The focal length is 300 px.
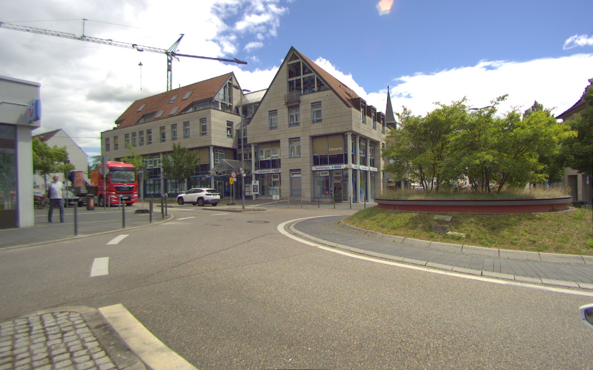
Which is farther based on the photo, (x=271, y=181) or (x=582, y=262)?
(x=271, y=181)

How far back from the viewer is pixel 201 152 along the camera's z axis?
38.8 metres

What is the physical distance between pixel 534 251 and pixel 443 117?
6.12 metres

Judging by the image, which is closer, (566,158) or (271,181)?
(566,158)

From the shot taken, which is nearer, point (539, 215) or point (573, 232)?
point (573, 232)

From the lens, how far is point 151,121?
43034mm

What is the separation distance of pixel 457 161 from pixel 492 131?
5.28 feet

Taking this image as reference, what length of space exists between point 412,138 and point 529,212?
189 inches

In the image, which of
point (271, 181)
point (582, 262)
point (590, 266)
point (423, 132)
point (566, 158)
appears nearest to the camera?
point (590, 266)

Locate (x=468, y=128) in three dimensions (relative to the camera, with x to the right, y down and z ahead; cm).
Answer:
(568, -190, 1021)

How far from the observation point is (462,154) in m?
10.0

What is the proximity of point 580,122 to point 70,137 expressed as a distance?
279ft

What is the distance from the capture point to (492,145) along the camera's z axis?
1011 centimetres

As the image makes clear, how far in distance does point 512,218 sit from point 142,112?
51432 mm

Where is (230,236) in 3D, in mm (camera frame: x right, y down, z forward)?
(-2068, 1427, 9207)

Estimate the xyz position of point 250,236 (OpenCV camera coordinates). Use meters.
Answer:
(-1.43, 1.42, 8.99)

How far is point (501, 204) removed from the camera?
31.2ft

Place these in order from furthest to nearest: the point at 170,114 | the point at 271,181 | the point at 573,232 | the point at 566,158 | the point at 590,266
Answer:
1. the point at 170,114
2. the point at 271,181
3. the point at 566,158
4. the point at 573,232
5. the point at 590,266

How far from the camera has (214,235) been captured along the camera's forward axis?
912 centimetres

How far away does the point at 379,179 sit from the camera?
38.3 m

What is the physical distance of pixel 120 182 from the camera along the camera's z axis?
2650 cm

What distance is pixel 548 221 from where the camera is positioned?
8.41m

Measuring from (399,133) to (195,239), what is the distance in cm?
1025
